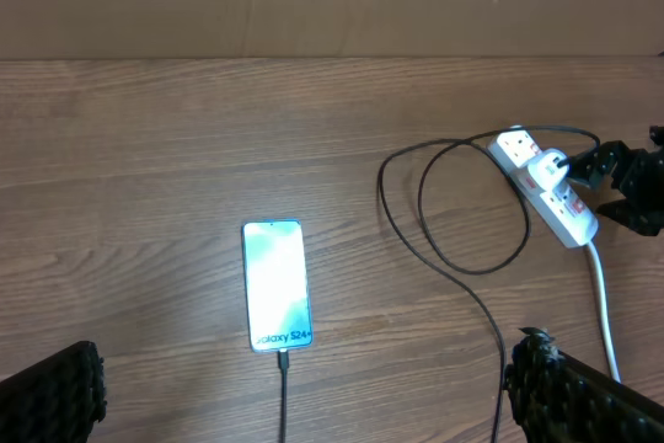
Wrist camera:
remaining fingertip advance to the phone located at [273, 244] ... 14.6 inches
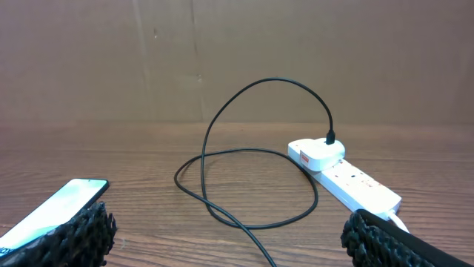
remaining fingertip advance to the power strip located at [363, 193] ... 7.7 inches
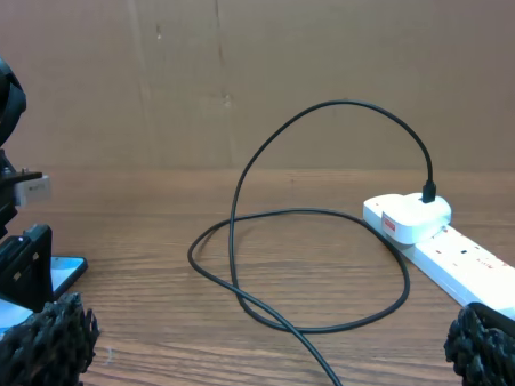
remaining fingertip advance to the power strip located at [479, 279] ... 7.7 inches
